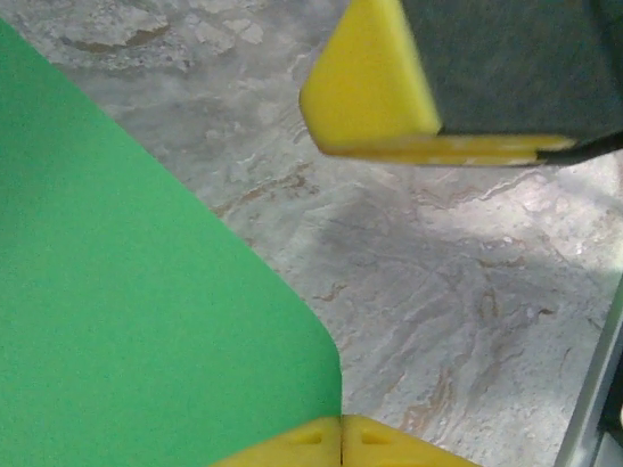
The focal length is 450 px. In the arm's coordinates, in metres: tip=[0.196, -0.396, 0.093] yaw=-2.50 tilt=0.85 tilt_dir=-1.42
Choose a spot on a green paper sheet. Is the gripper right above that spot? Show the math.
Green paper sheet: pixel (111, 319)
Where the gripper would land: (244, 426)
Error right in the image ≈ -0.045 m
Error up in the image ≈ 0.034 m
Image right, in the arm's axes = (cos(yaw), sin(yaw)) = (cos(-2.50), sin(-2.50)) = (-0.801, -0.598)
Image up, in the arm's axes = (-sin(yaw), cos(yaw)) = (0.598, -0.801)
Move = error right * image right + error up * image up = -0.045 * (-0.801, -0.598) + 0.034 * (0.598, -0.801) = (0.056, 0.000) m
Target = tip + move = (0.196, -0.396) + (0.056, 0.000) = (0.252, -0.396) m
Distance to move = sqrt(0.056^2 + 0.000^2) = 0.056 m
Lined up (within 0.02 m)? 0.056 >= 0.02, so no
